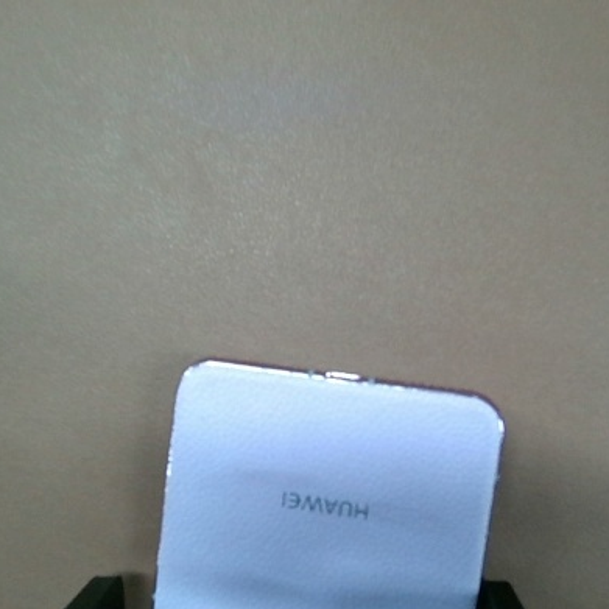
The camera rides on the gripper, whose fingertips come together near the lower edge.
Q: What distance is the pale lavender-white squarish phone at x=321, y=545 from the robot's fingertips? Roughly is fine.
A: About 4 cm.
